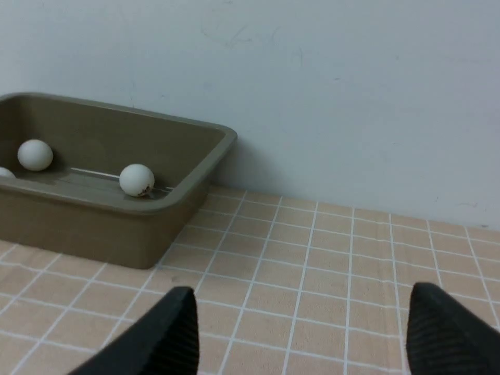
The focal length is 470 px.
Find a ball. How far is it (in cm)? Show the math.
Position in the image: (34, 152)
Edge pixels: (35, 139), (35, 171)
Span in pixels = 171 - 139 = 32 px
True span ≈ 4.0 cm
Distance = focal length · true span / span in pixels = 470 · 4.0 / 32 = 58.8 cm
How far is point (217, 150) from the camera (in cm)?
51.8
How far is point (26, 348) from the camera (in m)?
0.36
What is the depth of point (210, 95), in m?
0.58
